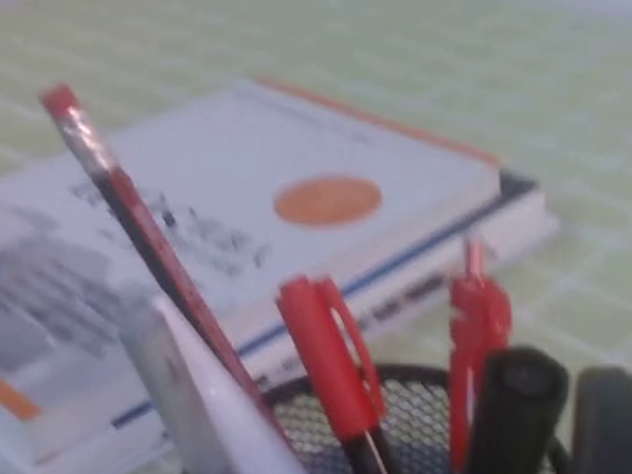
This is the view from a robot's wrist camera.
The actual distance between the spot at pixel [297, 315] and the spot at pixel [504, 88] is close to 460 mm.
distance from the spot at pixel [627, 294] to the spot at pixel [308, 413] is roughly 248 mm
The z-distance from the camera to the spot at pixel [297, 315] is 265 mm.
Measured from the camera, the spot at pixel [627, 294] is 476 mm away.
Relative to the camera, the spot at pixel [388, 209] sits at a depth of 485 mm.
